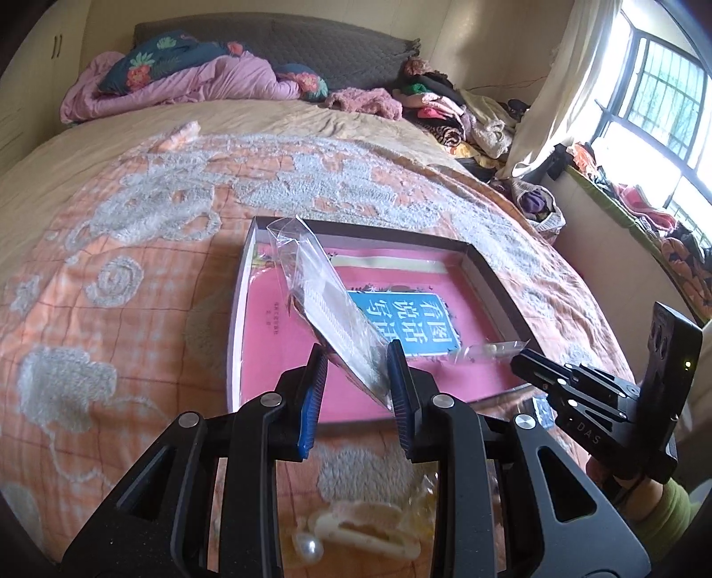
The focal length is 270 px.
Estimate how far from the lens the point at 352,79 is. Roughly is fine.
Depth: 1510 mm.
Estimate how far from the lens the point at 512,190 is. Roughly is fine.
Depth: 1382 mm.
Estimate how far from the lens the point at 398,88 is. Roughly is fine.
Depth: 1610 mm.
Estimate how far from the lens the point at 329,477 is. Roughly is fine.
Depth: 159 mm.
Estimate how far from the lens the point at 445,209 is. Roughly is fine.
Depth: 538 mm.
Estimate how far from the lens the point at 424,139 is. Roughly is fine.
Depth: 1068 mm.
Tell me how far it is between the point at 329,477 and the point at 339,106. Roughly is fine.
Roughly 1424 mm in a straight line.
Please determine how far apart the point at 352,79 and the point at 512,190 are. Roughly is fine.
It's about 1291 mm.
